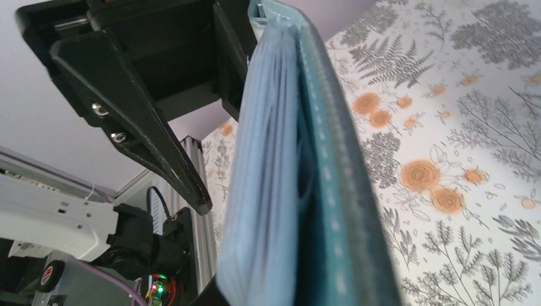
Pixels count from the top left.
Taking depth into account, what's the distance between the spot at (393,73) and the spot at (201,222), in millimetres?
Looks like 413 millimetres.
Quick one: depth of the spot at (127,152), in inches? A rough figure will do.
5 inches.
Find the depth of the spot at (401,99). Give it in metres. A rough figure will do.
0.39 metres.
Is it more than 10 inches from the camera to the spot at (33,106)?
Yes.
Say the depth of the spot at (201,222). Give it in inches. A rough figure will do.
Approximately 20 inches.
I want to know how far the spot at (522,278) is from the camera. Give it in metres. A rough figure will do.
Around 0.23 metres.
